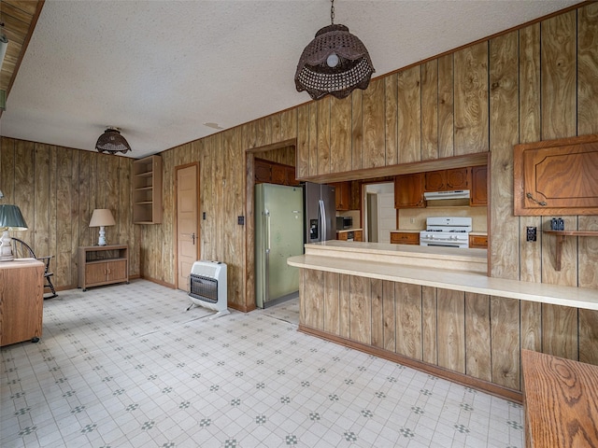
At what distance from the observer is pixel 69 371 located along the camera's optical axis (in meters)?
2.37

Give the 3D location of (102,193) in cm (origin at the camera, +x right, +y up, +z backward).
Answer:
(-378, 58, -536)

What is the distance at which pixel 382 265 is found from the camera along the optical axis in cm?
249

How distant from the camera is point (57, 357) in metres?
2.62

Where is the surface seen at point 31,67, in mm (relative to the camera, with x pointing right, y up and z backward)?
(-2208, 1291, -2297)

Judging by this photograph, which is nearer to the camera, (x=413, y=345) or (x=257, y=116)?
(x=413, y=345)

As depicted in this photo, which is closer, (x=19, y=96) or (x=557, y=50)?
(x=557, y=50)

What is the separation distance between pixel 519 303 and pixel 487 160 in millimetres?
1054

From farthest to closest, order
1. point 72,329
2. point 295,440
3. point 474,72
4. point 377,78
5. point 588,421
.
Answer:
point 72,329 > point 377,78 > point 474,72 > point 295,440 > point 588,421

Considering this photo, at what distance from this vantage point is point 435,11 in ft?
5.66

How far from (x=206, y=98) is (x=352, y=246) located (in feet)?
7.24

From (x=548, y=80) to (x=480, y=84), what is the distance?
384mm

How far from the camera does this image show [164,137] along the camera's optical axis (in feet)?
14.1

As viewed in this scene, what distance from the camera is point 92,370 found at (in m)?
2.40

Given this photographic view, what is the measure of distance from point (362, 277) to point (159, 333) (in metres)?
2.34

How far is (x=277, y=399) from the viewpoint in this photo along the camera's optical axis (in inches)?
78.7

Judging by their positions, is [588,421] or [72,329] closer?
[588,421]

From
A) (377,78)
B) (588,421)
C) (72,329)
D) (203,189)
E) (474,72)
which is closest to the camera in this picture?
(588,421)

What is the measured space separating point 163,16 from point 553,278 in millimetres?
3022

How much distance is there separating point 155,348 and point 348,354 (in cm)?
191

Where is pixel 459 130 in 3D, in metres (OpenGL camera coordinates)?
(1.22, 0.72, -2.13)

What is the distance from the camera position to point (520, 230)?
6.31 ft

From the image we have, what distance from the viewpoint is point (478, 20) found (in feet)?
5.96
